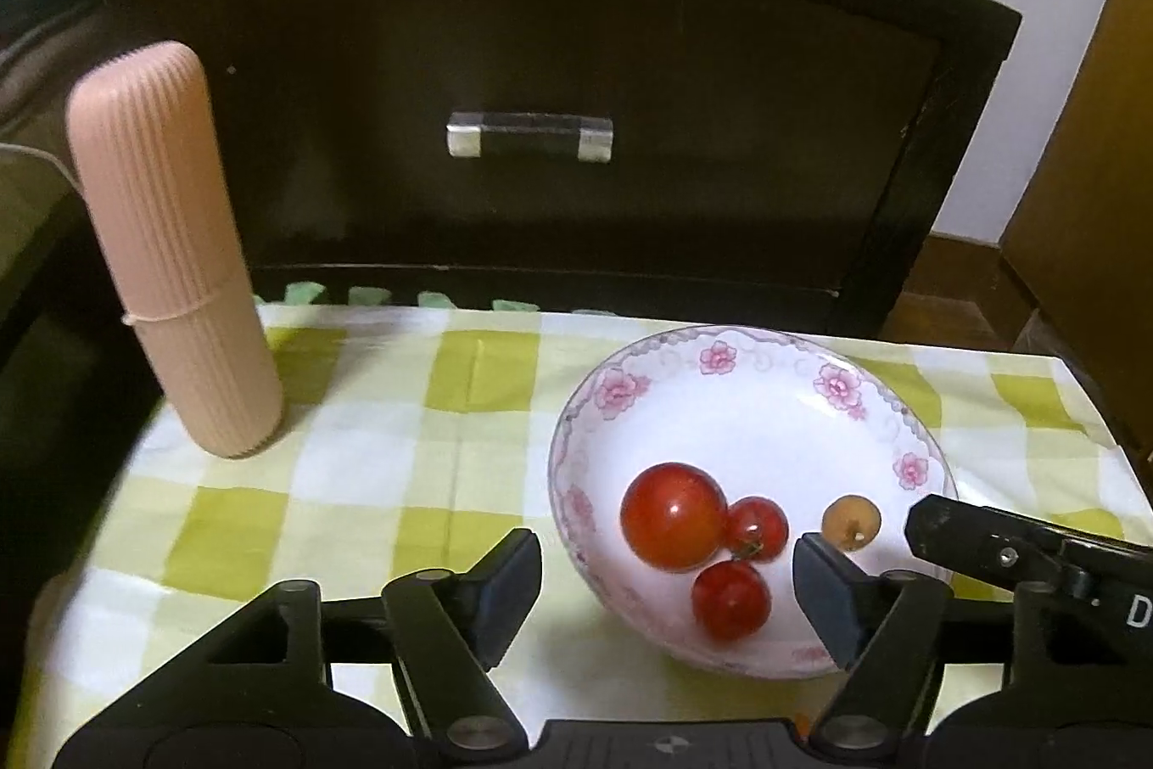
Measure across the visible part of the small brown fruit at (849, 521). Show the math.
Real span: about 2.4 cm
Edge pixels: (831, 503), (870, 542)
Apparent span = sqrt((870 - 831)^2 + (542 - 503)^2) = 55 px
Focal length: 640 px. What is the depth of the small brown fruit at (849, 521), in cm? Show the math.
Distance = focal length * real span / apparent span = 640 * 2.4 / 55 = 27.9 cm
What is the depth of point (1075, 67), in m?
0.701
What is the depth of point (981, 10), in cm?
29.0
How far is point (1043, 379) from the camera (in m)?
0.381
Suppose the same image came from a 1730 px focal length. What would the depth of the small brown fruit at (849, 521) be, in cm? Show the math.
Distance = focal length * real span / apparent span = 1730 * 2.4 / 55 = 75.5 cm
